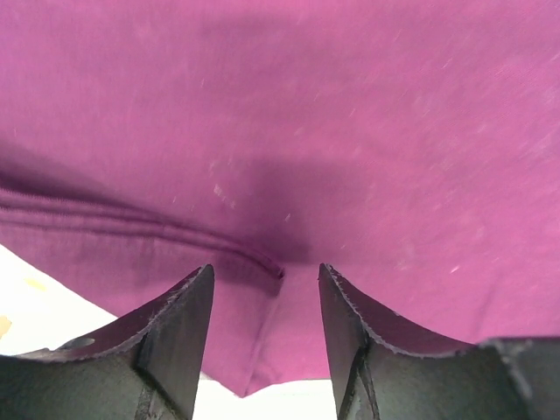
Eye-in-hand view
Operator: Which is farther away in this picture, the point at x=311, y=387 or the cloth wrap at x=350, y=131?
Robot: I'd go with the point at x=311, y=387.
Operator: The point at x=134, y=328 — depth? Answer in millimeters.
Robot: About 81 millimeters.
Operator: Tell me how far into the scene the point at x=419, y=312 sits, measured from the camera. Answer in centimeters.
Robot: It's 18.8 centimeters away.
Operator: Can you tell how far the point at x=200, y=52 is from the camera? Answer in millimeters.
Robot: Approximately 126 millimeters.
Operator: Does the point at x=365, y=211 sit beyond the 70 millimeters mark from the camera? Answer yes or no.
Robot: yes
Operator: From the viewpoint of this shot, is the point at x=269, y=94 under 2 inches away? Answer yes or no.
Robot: no
